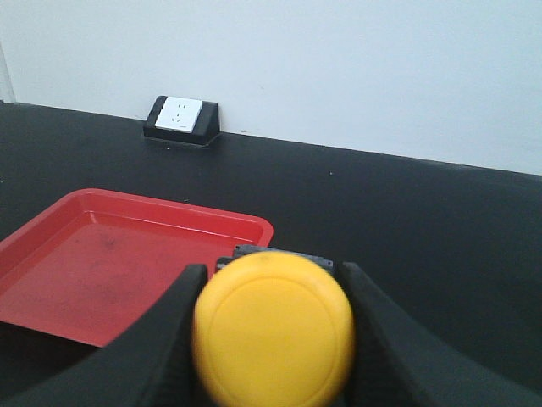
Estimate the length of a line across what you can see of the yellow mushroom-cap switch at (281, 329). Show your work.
True span ≈ 3.8 cm
Endpoints: (193, 329), (353, 329)
Span in the image = 353 - 193 = 160 px
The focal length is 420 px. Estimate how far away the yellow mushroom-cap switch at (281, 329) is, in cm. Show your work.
Distance = focal length · true span / span in the image = 420 · 3.8 / 160 = 10.0 cm
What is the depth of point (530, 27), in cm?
72.9
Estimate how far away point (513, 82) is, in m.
0.782
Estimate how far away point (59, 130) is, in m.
0.960
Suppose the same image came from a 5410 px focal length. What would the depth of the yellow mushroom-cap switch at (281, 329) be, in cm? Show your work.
Distance = focal length · true span / span in the image = 5410 · 3.8 / 160 = 128.5 cm
